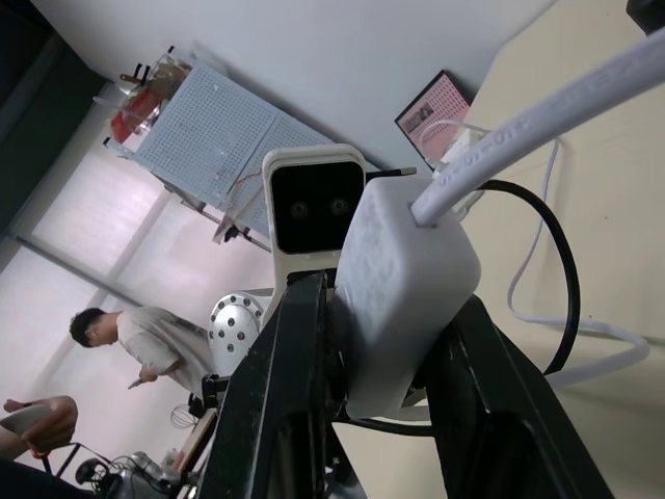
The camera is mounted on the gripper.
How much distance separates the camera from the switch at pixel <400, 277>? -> Approximately 6.5 cm.
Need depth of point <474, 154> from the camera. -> I'd say 6.3 cm.
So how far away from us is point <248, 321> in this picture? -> I'd say 27.6 cm.
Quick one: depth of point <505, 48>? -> 80.2 cm or so.
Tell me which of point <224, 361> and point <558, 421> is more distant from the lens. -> Point <224, 361> is the more distant one.
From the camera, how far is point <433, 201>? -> Somewhere near 6.7 cm.
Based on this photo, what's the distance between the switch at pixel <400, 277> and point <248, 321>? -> Around 22.5 cm.
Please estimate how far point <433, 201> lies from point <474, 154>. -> roughly 0.9 cm
